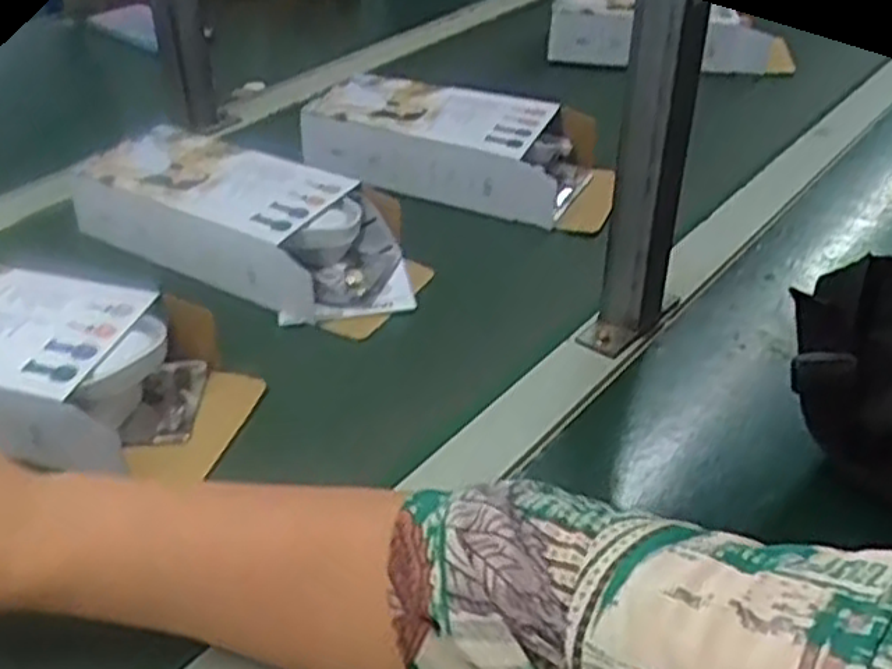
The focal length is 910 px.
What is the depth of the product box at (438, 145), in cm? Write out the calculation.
Opposite edges: (302, 110), (615, 179)
Real size ≈ 24.8 cm
Size in pixels = √((615 - 302)² + (179 - 110)²) = 321 px
Depth = focal length × real size / size in pixels = 910 × 24.8 / 321 = 70.3 cm
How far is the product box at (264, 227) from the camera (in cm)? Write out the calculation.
Opposite edges: (73, 188), (416, 289)
Real size ≈ 24.7 cm
Size in pixels = √((416 - 73)² + (289 - 188)²) = 358 px
Depth = focal length × real size / size in pixels = 910 × 24.7 / 358 = 62.8 cm
